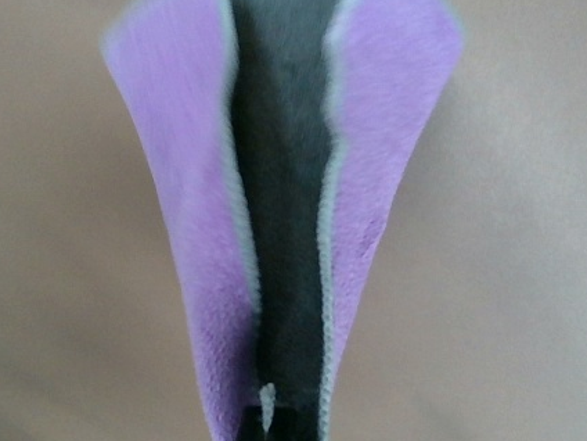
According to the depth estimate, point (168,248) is 44.9 centimeters from the camera.
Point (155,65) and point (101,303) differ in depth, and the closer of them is point (155,65).
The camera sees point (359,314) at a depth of 48.2 centimeters.
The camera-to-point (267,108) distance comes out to 19.8 centimeters.
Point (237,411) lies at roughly 16.8 centimeters from the camera.
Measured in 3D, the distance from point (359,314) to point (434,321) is 7.0 centimeters.
